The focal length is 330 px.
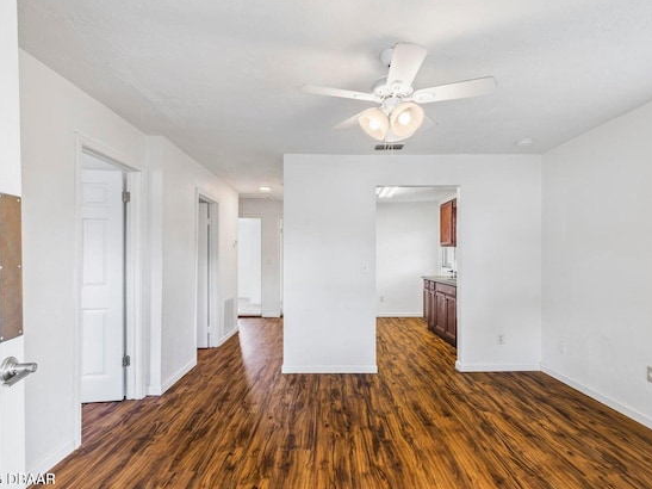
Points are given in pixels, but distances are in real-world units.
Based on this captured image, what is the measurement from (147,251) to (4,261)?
2.24 m

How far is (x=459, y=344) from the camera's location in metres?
3.62

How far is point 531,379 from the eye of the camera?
130 inches

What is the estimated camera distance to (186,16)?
156 centimetres

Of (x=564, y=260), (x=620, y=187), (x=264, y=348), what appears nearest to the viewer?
(x=620, y=187)

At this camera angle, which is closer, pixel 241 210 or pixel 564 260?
pixel 564 260

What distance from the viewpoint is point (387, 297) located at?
22.0ft

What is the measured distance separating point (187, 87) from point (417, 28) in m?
1.49

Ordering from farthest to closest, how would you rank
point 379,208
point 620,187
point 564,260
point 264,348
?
1. point 379,208
2. point 264,348
3. point 564,260
4. point 620,187

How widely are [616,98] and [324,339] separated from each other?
10.6 ft

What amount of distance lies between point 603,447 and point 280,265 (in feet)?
17.7

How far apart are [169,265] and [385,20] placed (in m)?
2.80

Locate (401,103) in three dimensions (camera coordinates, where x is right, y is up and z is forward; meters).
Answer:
(0.40, 0.75, 1.76)

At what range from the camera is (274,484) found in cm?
188

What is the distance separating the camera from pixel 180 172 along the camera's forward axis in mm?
3536

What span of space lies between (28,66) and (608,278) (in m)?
4.30

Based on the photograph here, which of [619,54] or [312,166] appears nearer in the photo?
[619,54]

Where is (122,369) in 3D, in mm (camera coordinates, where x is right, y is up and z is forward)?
(-1760, -1082, 2964)

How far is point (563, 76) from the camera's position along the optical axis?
200 centimetres

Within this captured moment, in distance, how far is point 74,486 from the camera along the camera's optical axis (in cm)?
194

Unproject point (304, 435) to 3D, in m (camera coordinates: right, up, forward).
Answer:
(-0.15, -1.37, 2.37)

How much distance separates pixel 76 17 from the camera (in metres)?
1.60

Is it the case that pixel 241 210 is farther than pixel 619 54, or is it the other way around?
pixel 241 210
